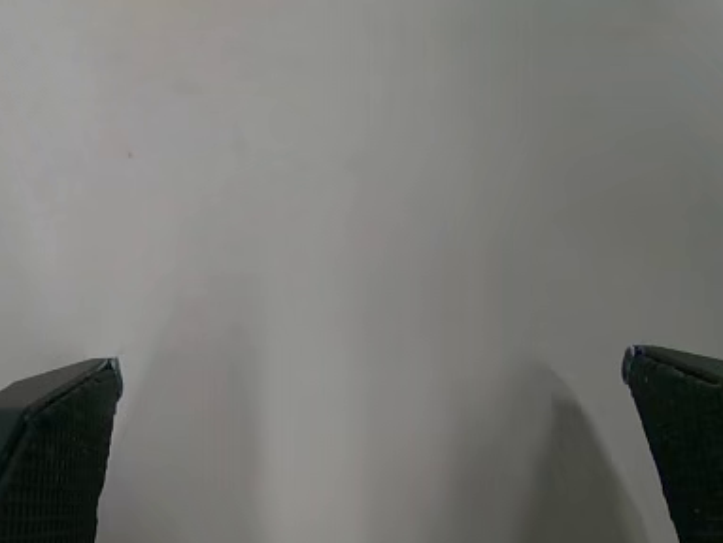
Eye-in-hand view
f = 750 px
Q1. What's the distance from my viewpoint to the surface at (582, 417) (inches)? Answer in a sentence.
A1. Along the camera's viewing axis, the surface at (582, 417) is 4.4 in out.

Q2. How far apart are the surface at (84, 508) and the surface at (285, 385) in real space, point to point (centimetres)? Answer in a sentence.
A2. The segment joining the surface at (84, 508) and the surface at (285, 385) has a length of 3.7 cm.

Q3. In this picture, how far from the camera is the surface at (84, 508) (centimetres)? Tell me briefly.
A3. The surface at (84, 508) sits 8.2 cm from the camera.

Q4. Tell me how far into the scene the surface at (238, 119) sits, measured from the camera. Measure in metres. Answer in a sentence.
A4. The z-distance from the camera to the surface at (238, 119) is 0.145 m.

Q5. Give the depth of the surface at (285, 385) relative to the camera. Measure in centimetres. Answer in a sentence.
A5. The z-distance from the camera to the surface at (285, 385) is 11.1 cm.

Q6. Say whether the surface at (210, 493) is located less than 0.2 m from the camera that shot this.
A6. Yep.

